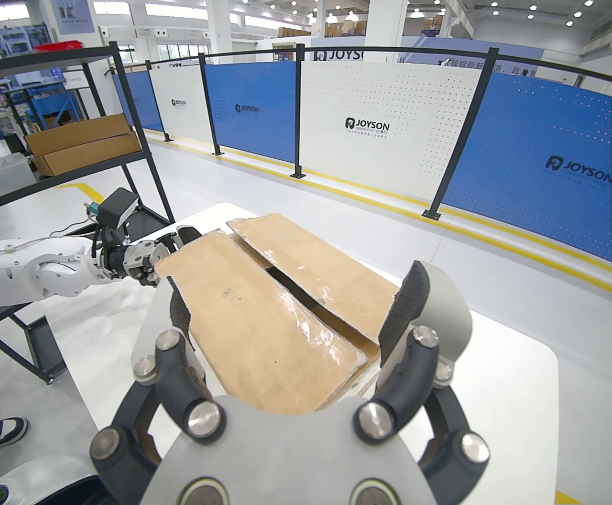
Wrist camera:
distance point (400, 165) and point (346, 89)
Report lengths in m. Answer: 0.83 metres.
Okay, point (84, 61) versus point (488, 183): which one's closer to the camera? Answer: Point (84, 61).
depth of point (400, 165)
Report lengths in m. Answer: 2.06 metres.
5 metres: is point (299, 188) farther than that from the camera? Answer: Nope.
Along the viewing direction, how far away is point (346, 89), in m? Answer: 1.97 metres.
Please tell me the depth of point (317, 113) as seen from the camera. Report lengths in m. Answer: 2.22 metres.
